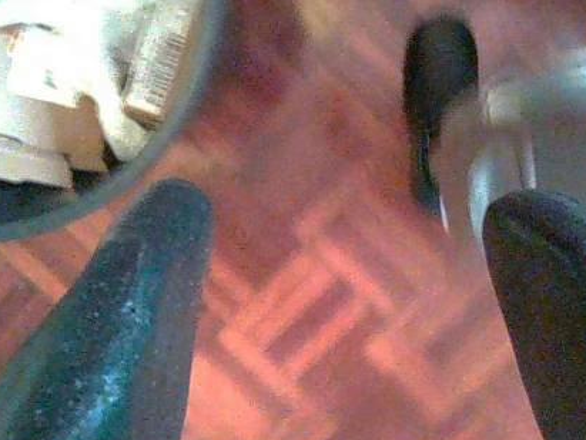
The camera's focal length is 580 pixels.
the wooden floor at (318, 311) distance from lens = 25 inches.
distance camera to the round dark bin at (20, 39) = 17 inches.
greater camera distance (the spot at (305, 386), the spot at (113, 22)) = The spot at (305, 386).
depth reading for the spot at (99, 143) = 17 inches.
